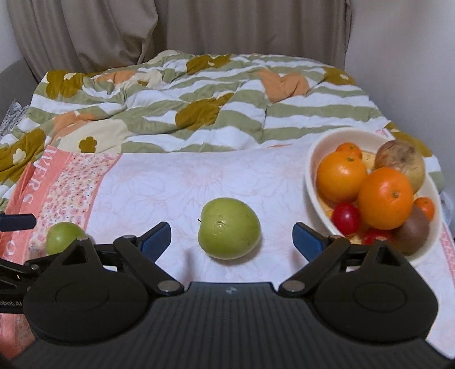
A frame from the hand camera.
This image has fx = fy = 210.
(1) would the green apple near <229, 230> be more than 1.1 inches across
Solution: Yes.
